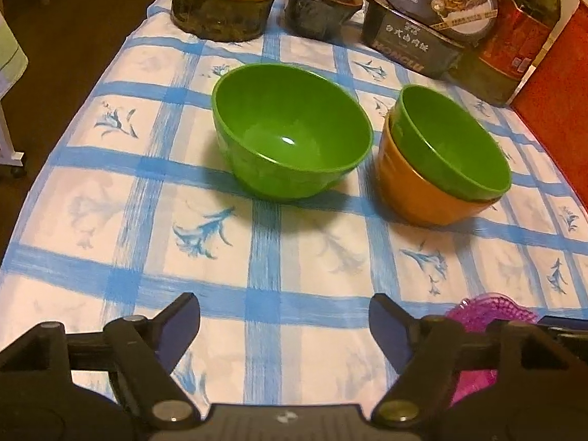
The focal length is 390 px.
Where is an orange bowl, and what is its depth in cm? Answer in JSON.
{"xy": [425, 199], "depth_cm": 34.6}
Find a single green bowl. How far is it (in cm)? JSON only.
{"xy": [290, 136], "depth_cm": 39.4}
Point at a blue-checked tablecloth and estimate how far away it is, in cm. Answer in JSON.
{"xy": [296, 261], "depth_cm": 32.9}
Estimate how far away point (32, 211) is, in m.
0.281
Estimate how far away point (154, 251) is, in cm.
29.7
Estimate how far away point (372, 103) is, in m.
0.517
